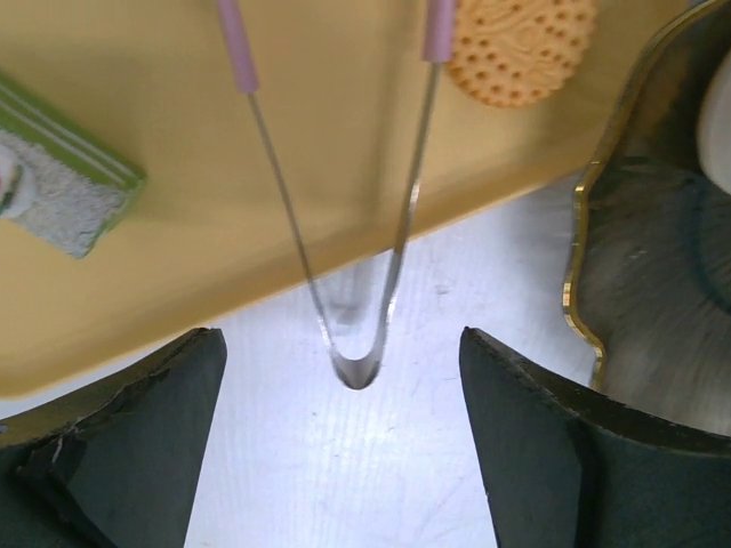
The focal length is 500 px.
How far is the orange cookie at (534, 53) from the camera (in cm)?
16.3
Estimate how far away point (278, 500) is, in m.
0.25
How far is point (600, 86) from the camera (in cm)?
17.4
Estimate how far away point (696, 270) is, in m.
0.20
